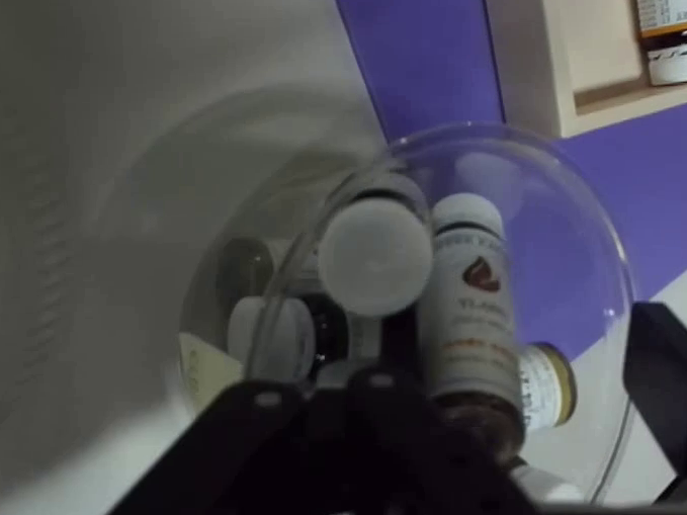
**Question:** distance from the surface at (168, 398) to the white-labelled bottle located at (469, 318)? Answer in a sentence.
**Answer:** Going straight from the surface at (168, 398) to the white-labelled bottle located at (469, 318) covers 9.1 centimetres.

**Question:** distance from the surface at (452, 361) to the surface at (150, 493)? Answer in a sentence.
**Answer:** Going straight from the surface at (452, 361) to the surface at (150, 493) covers 8.0 centimetres.

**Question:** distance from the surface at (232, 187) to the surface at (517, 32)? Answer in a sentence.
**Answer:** Going straight from the surface at (232, 187) to the surface at (517, 32) covers 11.0 centimetres.

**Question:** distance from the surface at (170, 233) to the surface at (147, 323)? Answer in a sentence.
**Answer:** Going straight from the surface at (170, 233) to the surface at (147, 323) covers 2.5 centimetres.

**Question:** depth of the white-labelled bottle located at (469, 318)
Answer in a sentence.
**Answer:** The white-labelled bottle located at (469, 318) sits 16.8 centimetres from the camera.

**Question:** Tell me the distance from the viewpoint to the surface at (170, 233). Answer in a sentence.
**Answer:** In this image, the depth of the surface at (170, 233) is roughly 20.6 centimetres.

